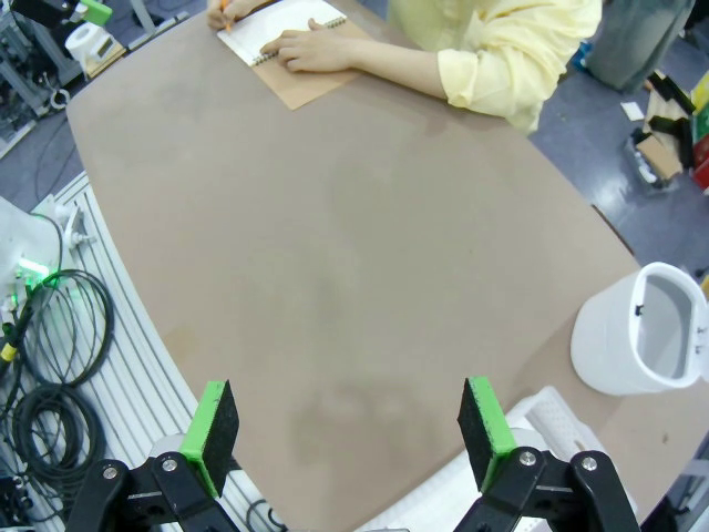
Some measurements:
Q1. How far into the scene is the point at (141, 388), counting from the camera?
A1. 59.3 cm

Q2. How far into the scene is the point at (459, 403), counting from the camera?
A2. 44.8 cm

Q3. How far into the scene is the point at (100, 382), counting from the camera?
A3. 59.7 cm

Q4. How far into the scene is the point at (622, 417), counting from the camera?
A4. 43.2 cm

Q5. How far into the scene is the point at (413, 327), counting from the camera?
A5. 47.6 cm

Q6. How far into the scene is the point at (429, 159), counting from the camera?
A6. 54.7 cm

